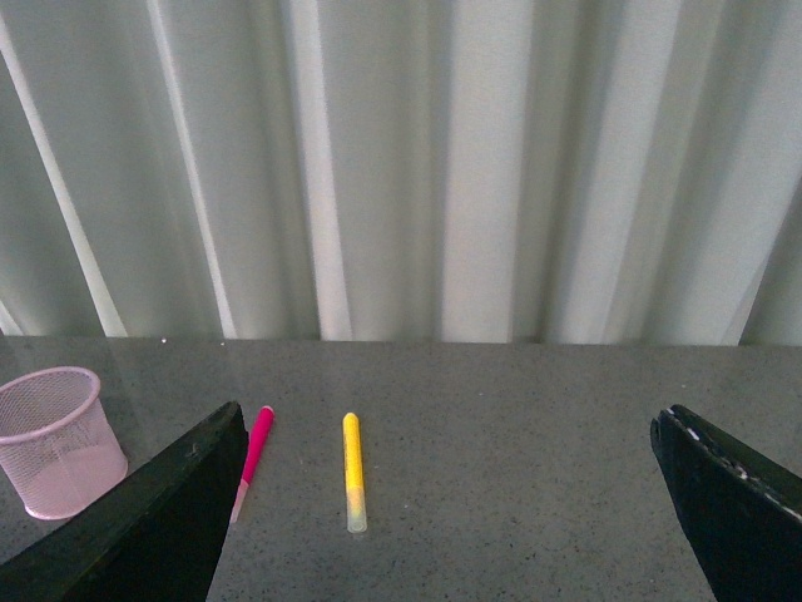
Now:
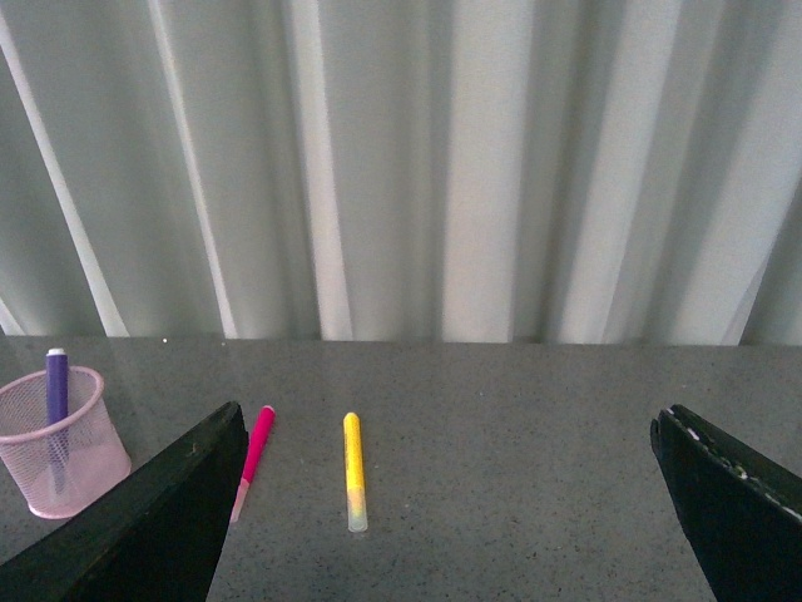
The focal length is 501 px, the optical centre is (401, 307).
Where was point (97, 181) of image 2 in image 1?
[95, 181]
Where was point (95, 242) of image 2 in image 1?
[94, 242]
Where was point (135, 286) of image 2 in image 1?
[134, 286]
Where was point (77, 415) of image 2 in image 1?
[73, 416]
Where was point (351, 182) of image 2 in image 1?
[350, 182]
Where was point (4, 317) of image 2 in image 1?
[3, 318]
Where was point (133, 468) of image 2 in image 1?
[131, 469]
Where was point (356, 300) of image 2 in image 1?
[355, 300]
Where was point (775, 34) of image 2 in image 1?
[774, 34]
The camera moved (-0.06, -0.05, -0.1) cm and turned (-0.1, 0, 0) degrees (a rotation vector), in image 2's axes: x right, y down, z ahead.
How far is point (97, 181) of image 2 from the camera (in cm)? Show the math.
Same point in image 1: (95, 181)
Lens distortion: small
With the camera's turn undone = (95, 181) rotated by (0.1, 0, 0) degrees = (95, 180)
Shift in x = 95 - 97 = -2 px, too small to triangulate
Estimated depth ≈ 56.8 cm
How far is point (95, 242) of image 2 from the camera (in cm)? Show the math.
Same point in image 1: (94, 242)
Lens distortion: small
With the camera's turn undone = (94, 242) rotated by (0.1, 0, 0) degrees = (94, 241)
Shift in x = 94 - 95 = -1 px, too small to triangulate
Estimated depth ≈ 59.4 cm
